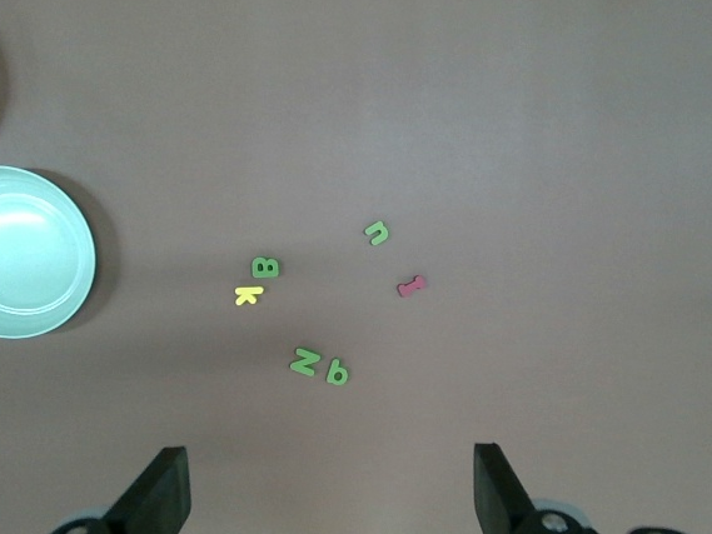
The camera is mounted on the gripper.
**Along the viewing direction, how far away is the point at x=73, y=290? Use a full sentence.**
Measured from the camera, the point at x=73, y=290 is 57.2 cm away.

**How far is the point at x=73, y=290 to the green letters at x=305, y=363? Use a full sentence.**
The vector from the point at x=73, y=290 to the green letters at x=305, y=363 has a length of 28.8 cm.

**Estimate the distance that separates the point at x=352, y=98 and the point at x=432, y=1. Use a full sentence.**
A string stretched from the point at x=352, y=98 to the point at x=432, y=1 would measure 14.1 cm.

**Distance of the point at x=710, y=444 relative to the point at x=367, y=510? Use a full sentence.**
From the point at x=367, y=510 to the point at x=710, y=444 it is 47.9 cm.

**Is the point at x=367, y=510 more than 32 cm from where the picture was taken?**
Yes

